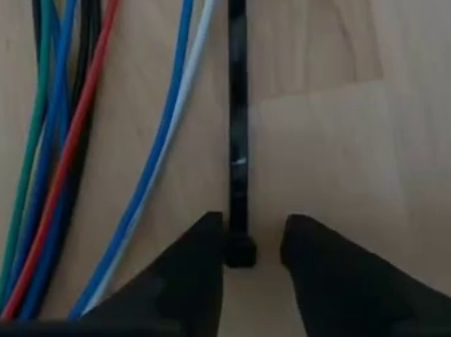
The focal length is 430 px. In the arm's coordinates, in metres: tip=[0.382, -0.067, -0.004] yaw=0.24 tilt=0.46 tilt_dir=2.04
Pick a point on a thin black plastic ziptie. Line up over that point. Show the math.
Thin black plastic ziptie: pixel (240, 249)
Going straight down, the gripper lands at: (261, 230)
Error right in the picture ≈ -0.005 m
Error up in the picture ≈ -0.004 m
Picture right, in the arm's axes = (cos(yaw), sin(yaw)) = (cos(0.24), sin(0.24)) = (0.971, 0.238)
Picture up, in the arm's axes = (-sin(yaw), cos(yaw)) = (-0.238, 0.971)
Move = error right × picture right + error up × picture up = -0.005 × (0.971, 0.238) + (-0.004) × (-0.238, 0.971) = (-0.004, -0.005) m
Target = tip + move = (0.382, -0.067) + (-0.004, -0.005) = (0.378, -0.072) m
Length of the move = √((-0.004)² + (-0.005)²) = 0.006 m
Lined up already (within 0.02 m)? 0.006 < 0.02, so yes
